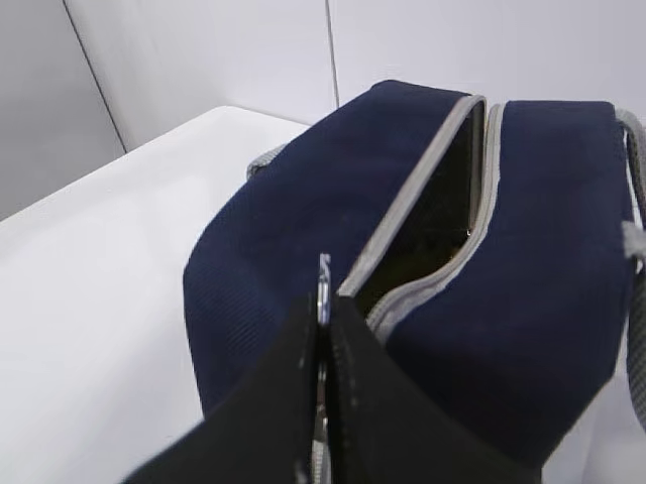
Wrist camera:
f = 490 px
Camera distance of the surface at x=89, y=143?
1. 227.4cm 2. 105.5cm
2

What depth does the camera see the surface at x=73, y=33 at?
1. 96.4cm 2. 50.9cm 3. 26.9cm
1

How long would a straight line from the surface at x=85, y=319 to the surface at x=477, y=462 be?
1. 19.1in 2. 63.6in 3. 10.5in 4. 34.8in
1

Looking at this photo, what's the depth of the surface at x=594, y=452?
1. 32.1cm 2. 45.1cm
1

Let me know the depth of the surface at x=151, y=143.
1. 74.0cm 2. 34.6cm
1

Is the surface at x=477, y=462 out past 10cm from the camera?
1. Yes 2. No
2

